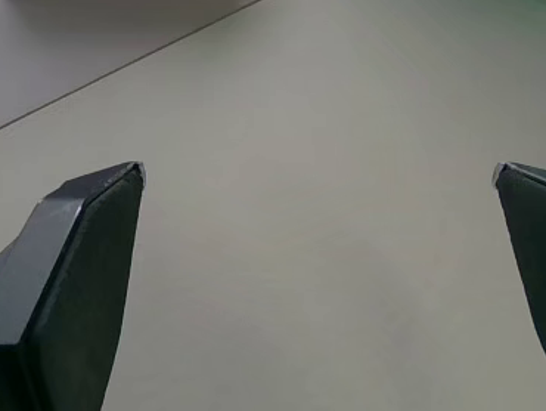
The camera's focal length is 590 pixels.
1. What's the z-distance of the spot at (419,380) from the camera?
15.9 cm, roughly.
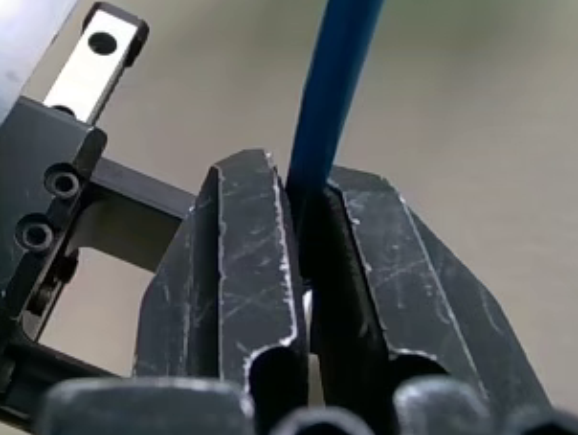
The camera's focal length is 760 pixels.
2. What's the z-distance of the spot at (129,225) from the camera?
14.7 cm, roughly.
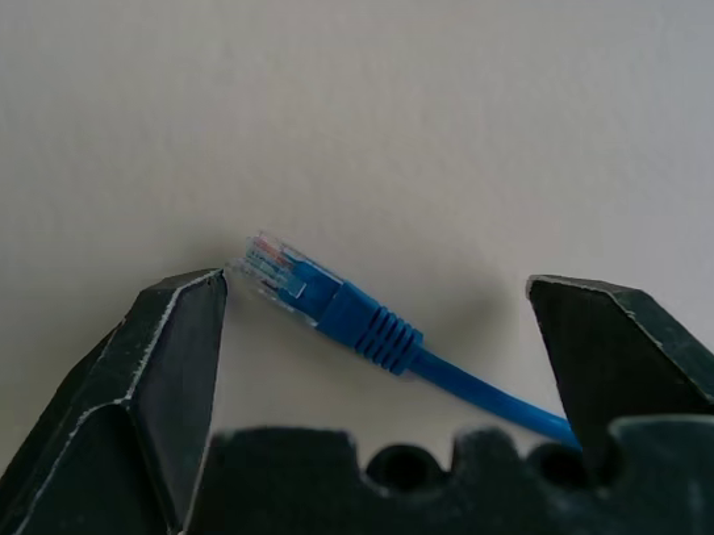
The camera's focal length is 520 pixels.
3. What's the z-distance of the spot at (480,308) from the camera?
11.4 cm, roughly.
